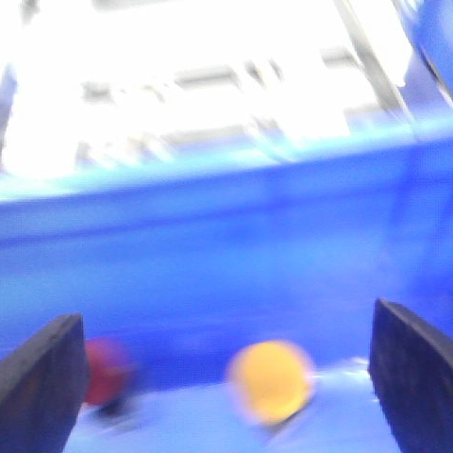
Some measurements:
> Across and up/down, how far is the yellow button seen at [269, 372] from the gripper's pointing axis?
Aligning the claw with the yellow button seen at [269, 372] in the gripper's frame takes 0.023 m right and 0.087 m down.
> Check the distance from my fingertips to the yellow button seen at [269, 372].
The distance from the fingertips to the yellow button seen at [269, 372] is 0.131 m.
